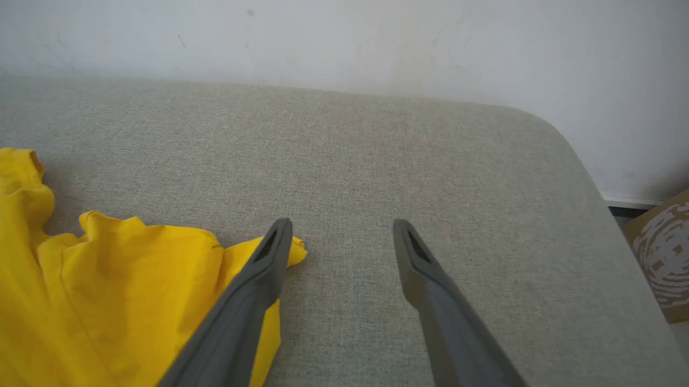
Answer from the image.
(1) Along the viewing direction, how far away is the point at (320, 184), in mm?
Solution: 239 millimeters or so.
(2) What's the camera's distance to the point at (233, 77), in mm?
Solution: 460 millimeters.
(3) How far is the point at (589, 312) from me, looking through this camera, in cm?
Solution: Estimated at 19.3 centimeters.
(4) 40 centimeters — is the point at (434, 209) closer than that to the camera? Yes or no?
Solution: yes
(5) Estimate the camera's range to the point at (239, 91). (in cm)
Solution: That's 33.5 centimeters.
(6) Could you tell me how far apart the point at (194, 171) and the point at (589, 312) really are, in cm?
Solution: Roughly 34.1 centimeters in a straight line.
